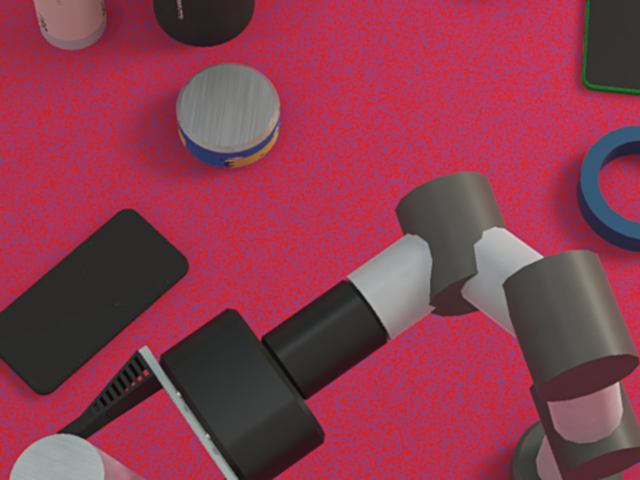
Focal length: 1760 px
the point at 367,44 depth (feet) ... 4.9
estimated depth of the phone seen at 87,300 (feet) ... 4.6
further back: the point at 322,439 or the can seen at 228,115 ... can seen at 228,115
measured depth of the point at 44,365 (feet) ... 4.5
camera range to the point at 244,130 (feet) ... 4.7
